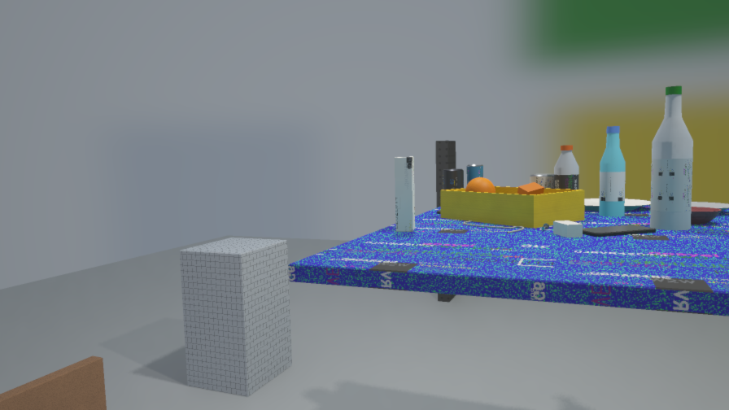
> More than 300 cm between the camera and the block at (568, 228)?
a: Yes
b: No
b
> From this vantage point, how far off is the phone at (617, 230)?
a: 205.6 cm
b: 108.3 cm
b
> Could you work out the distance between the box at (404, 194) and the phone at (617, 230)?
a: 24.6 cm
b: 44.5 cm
b
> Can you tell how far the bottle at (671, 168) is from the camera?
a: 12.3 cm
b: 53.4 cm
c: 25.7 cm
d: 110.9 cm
d
